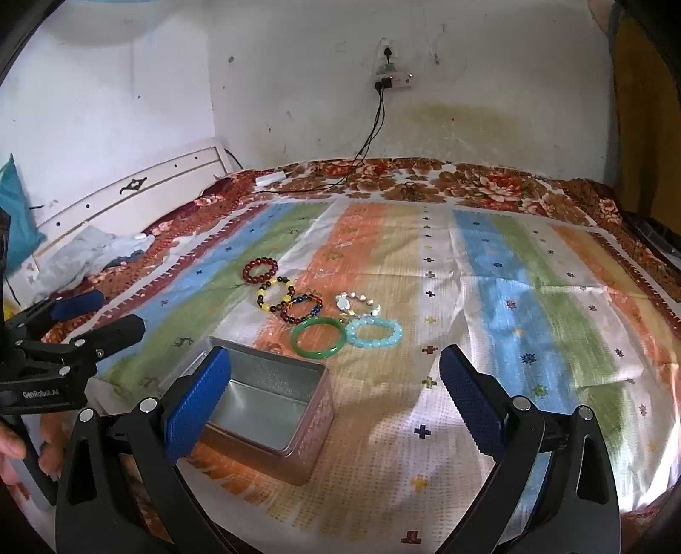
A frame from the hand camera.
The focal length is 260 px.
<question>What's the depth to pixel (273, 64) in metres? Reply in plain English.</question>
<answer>The depth at pixel (273, 64) is 0.927 m.</answer>
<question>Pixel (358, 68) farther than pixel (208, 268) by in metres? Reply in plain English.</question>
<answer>Behind pixel (208, 268), at a greater camera distance, sits pixel (358, 68), by 0.331 m.</answer>
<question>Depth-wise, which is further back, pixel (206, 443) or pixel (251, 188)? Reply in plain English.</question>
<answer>Ranking pixel (206, 443) and pixel (251, 188) by depth, the farther comes out as pixel (251, 188).</answer>
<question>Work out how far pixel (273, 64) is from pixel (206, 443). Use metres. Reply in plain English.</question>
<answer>Between pixel (273, 64) and pixel (206, 443), the distance is 1.424 m.</answer>
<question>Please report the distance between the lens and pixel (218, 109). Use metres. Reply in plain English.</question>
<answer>Pixel (218, 109) lies at roughly 1.125 m from the camera.</answer>
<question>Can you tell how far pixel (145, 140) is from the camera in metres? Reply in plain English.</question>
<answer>Pixel (145, 140) appears at a camera distance of 0.802 m.</answer>
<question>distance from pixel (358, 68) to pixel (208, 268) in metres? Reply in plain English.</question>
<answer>In the real scene, pixel (358, 68) and pixel (208, 268) are separated by 1.016 m, point to point.</answer>
